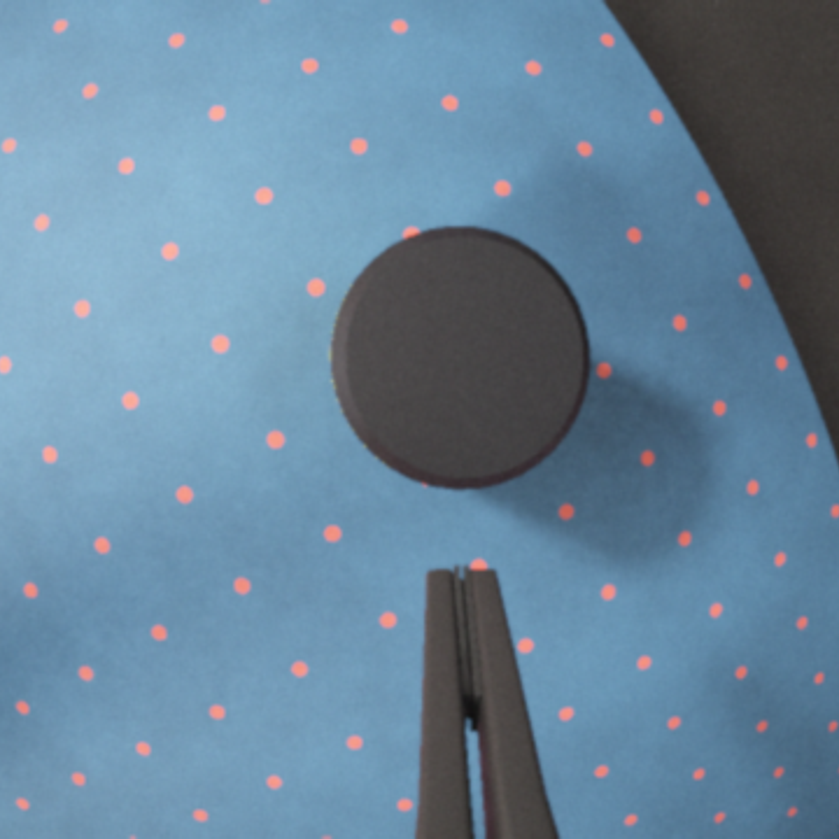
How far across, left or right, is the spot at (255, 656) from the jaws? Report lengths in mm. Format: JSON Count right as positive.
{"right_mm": -84}

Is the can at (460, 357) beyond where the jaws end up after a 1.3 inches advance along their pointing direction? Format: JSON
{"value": true}

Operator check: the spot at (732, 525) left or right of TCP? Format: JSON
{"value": "right"}

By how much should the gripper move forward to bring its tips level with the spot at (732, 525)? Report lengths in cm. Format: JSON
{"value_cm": 14.0}

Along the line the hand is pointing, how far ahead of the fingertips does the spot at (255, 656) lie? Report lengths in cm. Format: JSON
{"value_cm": 9.1}

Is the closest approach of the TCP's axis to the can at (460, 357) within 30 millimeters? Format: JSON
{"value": true}

